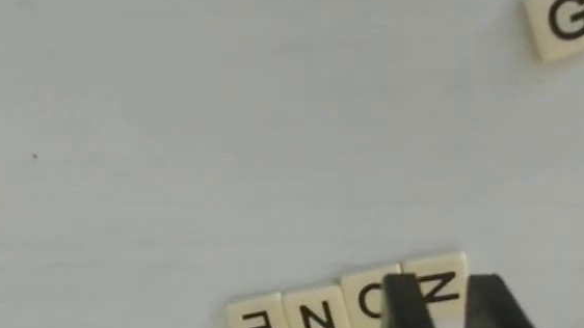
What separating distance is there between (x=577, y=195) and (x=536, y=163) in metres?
0.016

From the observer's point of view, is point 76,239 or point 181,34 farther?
point 76,239

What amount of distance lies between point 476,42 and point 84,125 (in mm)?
116

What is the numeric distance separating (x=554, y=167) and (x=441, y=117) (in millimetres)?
36

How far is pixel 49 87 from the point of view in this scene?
229mm

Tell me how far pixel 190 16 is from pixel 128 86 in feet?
0.092

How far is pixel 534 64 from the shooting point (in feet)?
0.692

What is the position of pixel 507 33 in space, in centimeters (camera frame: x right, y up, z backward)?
(5.9, 3.5, -21.0)

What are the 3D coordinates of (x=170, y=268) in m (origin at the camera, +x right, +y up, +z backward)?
(-0.038, -0.033, -0.240)

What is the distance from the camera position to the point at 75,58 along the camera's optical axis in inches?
8.88

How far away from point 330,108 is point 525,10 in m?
0.059

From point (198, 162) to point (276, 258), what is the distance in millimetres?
38

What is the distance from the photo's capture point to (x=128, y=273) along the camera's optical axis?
243 mm

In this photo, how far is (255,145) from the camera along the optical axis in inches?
8.92

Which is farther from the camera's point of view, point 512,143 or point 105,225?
point 105,225

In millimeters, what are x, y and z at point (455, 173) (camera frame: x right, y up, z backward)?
(48, -3, -222)

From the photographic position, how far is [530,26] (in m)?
0.209

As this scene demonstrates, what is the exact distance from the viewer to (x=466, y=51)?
0.697 ft

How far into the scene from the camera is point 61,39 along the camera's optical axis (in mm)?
224

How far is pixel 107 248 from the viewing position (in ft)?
0.791
